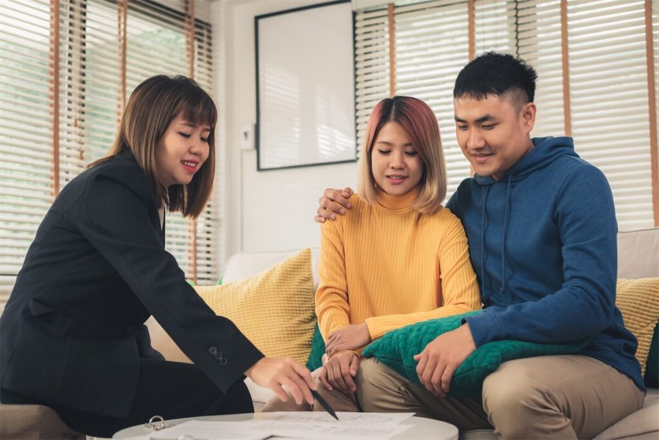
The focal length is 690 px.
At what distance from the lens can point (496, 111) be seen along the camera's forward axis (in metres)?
1.79

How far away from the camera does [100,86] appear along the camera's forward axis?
134 inches

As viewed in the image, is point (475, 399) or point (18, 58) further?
point (18, 58)

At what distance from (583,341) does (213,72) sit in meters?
3.02

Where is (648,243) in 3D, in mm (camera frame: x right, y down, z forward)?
(1012, 76, 2201)

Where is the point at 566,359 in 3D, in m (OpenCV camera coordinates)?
(0.50, 0.30, 1.48)

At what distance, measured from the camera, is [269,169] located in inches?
153

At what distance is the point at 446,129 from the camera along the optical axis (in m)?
3.53

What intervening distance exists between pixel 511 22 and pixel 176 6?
1.82 metres

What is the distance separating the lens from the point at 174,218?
3.75 metres

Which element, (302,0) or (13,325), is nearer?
(13,325)

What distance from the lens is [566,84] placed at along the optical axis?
10.6ft

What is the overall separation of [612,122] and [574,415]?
2.08 metres

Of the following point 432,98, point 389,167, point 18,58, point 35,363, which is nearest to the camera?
point 35,363

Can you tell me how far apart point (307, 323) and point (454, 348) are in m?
1.15

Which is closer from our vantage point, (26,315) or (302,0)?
(26,315)

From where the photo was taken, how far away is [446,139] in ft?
11.5

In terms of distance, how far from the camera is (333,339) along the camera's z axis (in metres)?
1.71

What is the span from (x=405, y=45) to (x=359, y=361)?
233 centimetres

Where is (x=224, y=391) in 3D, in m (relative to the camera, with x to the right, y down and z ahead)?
(-0.20, 0.33, 1.34)

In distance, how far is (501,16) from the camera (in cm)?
343

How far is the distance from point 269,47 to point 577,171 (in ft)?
8.61

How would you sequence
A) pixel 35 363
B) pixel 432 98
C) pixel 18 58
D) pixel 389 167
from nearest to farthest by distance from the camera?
pixel 35 363
pixel 389 167
pixel 18 58
pixel 432 98
